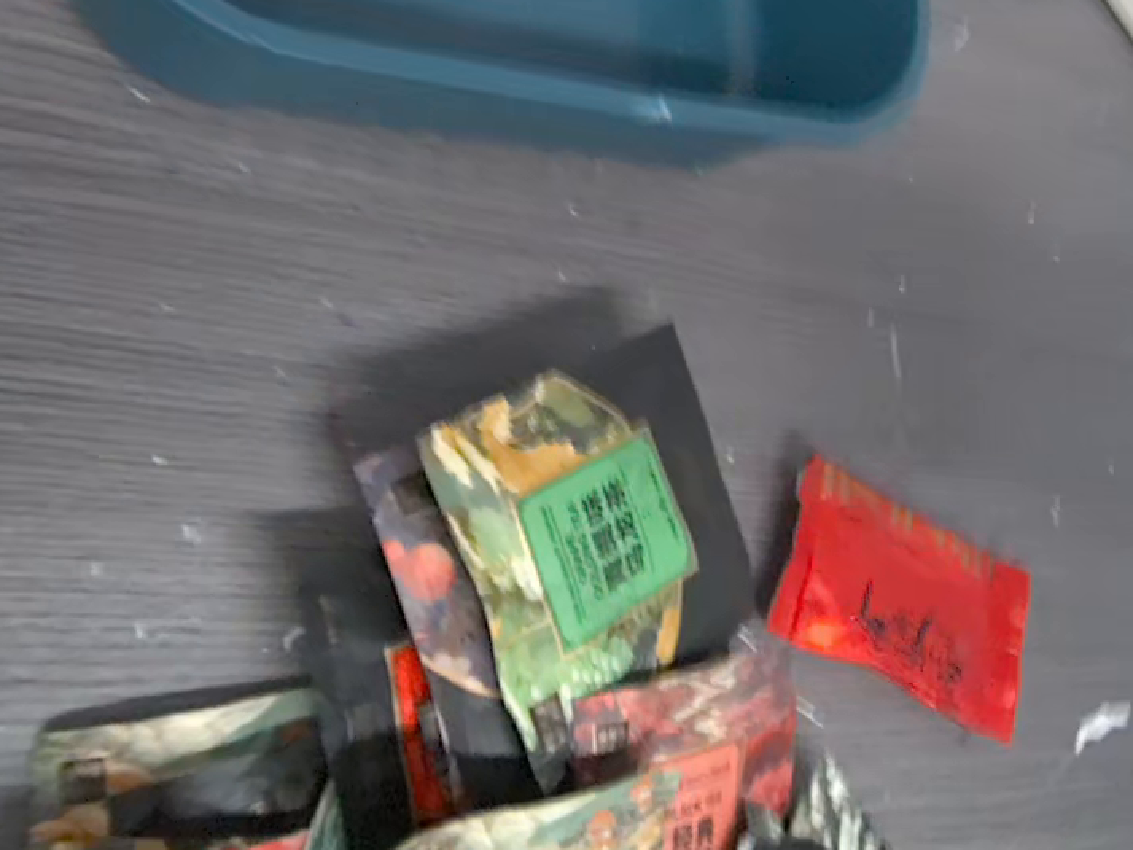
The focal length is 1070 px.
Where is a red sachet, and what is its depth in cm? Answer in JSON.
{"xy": [898, 600], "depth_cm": 33.5}
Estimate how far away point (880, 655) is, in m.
0.326
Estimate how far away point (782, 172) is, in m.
0.366
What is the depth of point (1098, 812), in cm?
38.0
